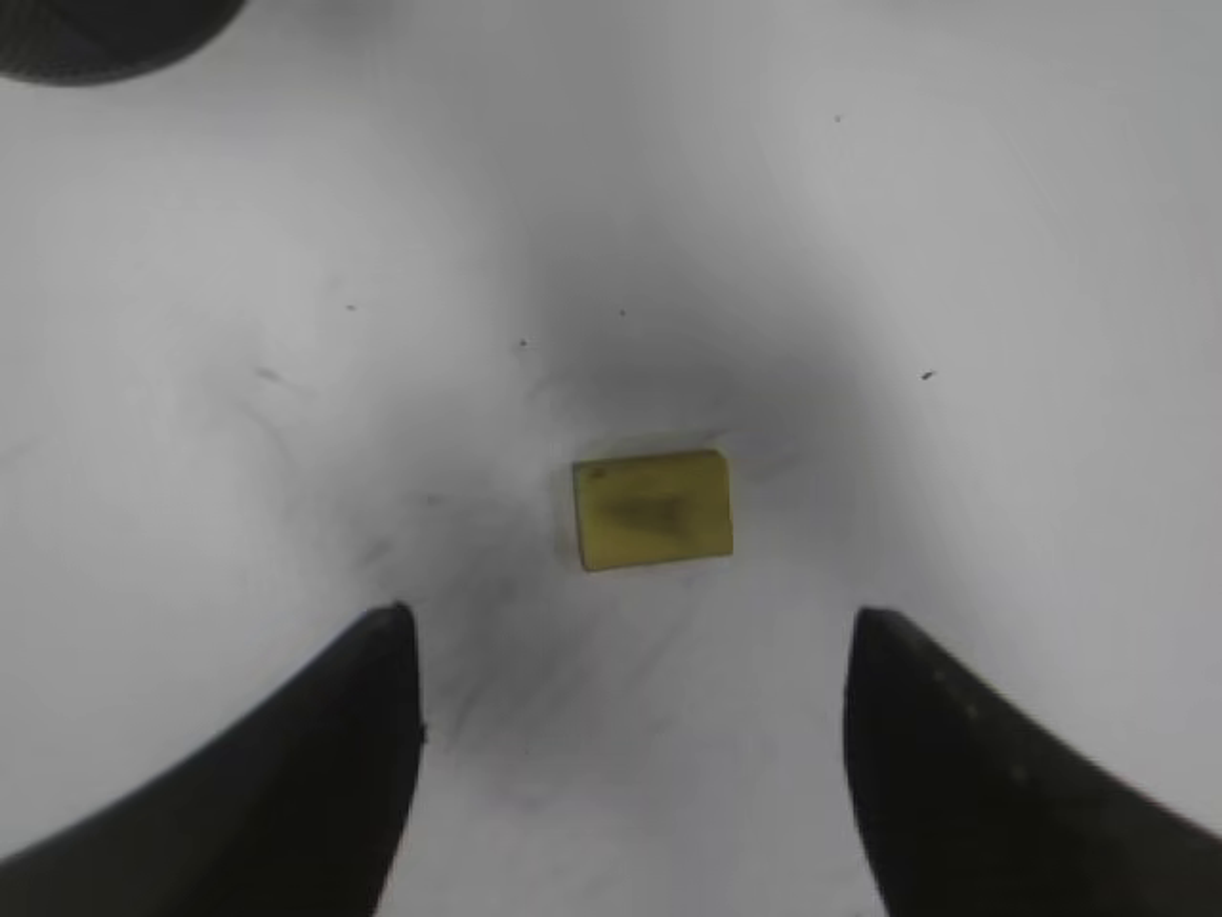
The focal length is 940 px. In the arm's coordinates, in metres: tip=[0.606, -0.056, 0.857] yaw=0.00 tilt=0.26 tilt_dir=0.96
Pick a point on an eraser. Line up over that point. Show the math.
Eraser: pixel (653, 511)
Where the gripper would land: (570, 523)
Gap right in the picture ≈ 0.017 m
Gap up in the picture ≈ 0.003 m
Picture right, in the arm's axes = (cos(yaw), sin(yaw)) = (cos(0.00), sin(0.00)) = (1.000, 0.000)
Picture up, in the arm's axes = (-sin(yaw), cos(yaw)) = (0.000, 1.000)
Move = gap right · picture right + gap up · picture up = 0.017 · (1.000, 0.000) + 0.003 · (0.000, 1.000) = (0.017, 0.003) m
Target = tip + move = (0.606, -0.056) + (0.017, 0.003) = (0.623, -0.053) m
Length of the move = √(0.017² + 0.003²) = 0.017 m
Lined up to begin with (within 0.02 m)? 0.017 < 0.02, so yes
